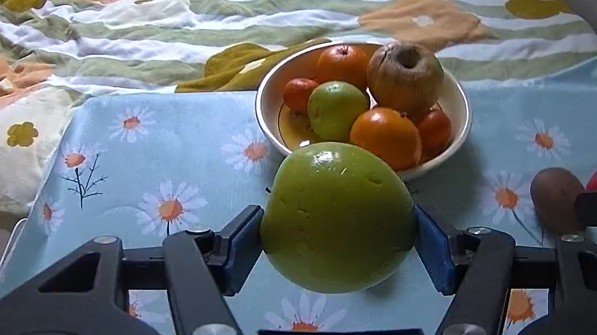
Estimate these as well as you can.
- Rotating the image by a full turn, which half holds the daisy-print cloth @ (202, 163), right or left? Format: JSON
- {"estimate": "left"}
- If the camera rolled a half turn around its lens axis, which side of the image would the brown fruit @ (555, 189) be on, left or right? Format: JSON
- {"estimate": "left"}
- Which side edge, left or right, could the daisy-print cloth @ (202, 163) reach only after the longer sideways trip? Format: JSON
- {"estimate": "right"}
